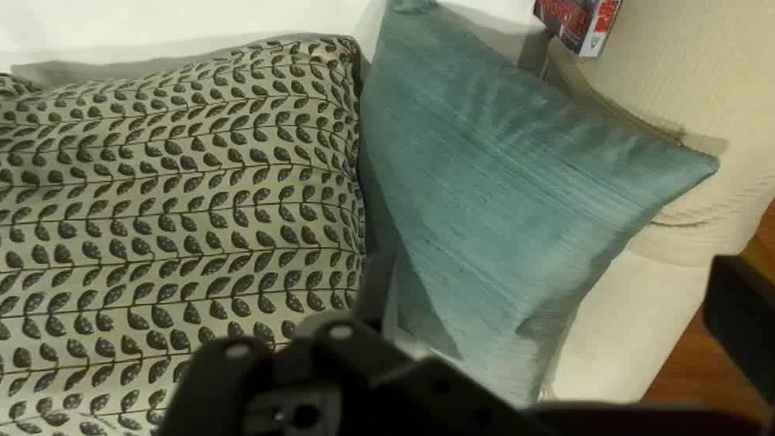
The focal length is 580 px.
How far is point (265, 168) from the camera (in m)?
0.55
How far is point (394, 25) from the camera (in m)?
0.60
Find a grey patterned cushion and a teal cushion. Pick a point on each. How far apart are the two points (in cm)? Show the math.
Grey patterned cushion: at (150, 231), depth ≈ 50.5 cm
Teal cushion: at (517, 182), depth ≈ 53.5 cm
Offset across the image ≈ 32.8 cm
Depth offset = 53.5 - 50.5 = 3.0 cm
Straight-line distance = √(offset across the image² + depth offset²) = √(32.8² + 3.0²) = 32.9 cm
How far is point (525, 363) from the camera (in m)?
0.60
